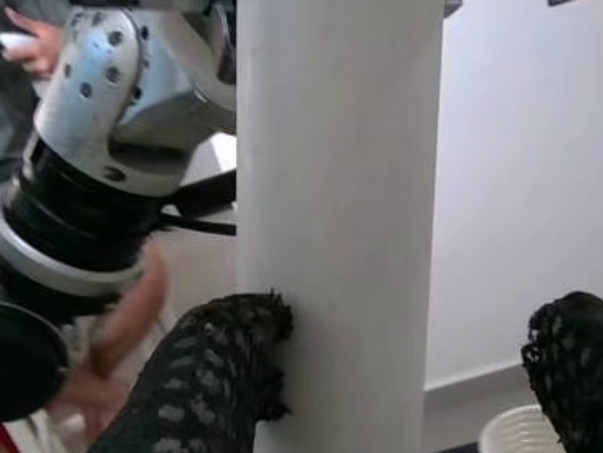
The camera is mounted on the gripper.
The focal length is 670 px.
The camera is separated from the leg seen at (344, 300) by 4 in.
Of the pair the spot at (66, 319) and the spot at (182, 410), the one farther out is the spot at (66, 319).
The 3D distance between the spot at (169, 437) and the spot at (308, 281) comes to 2 in.
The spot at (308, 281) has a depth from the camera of 4 in.
